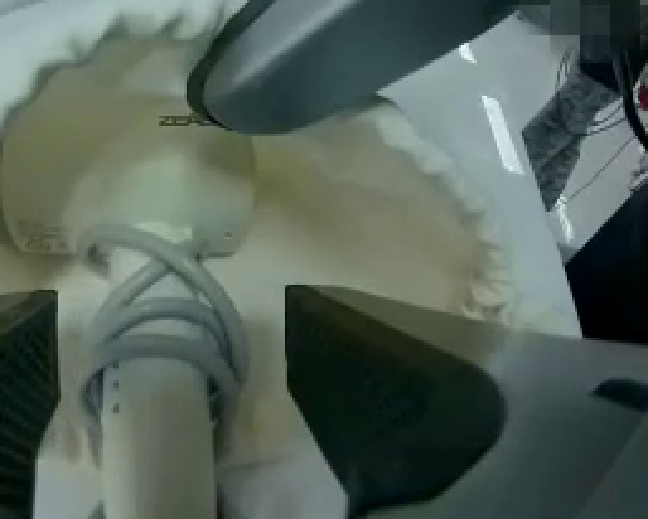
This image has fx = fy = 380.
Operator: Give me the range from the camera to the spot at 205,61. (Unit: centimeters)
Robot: 8.7 centimeters
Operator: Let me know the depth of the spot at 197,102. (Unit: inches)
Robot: 3.6 inches
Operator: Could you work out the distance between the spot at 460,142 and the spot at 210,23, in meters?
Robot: 0.282 meters
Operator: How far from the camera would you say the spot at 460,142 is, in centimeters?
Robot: 32.1 centimeters
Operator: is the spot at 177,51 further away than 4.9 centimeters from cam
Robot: yes
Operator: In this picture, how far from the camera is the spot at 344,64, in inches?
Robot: 3.5 inches
